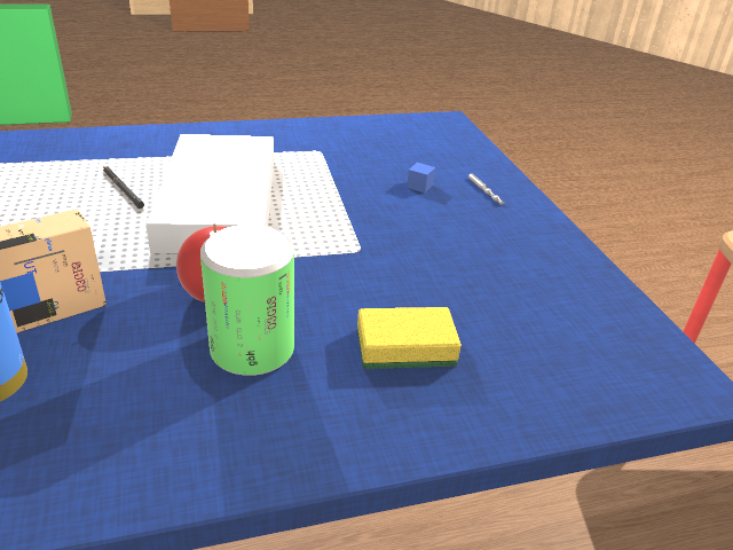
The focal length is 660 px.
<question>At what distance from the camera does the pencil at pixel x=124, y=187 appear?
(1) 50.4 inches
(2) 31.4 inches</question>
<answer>2</answer>
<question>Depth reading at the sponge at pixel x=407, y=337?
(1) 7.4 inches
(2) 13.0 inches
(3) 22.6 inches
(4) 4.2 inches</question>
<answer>3</answer>
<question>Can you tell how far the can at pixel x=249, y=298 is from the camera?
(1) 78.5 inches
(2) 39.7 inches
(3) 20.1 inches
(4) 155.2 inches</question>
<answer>3</answer>
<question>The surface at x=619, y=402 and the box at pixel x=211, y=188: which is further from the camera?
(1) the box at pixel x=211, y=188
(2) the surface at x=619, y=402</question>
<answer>1</answer>
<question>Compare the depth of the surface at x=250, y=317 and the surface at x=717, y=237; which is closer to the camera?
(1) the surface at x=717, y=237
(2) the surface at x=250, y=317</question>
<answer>2</answer>
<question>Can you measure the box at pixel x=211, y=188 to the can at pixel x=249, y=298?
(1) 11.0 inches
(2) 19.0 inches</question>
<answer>1</answer>
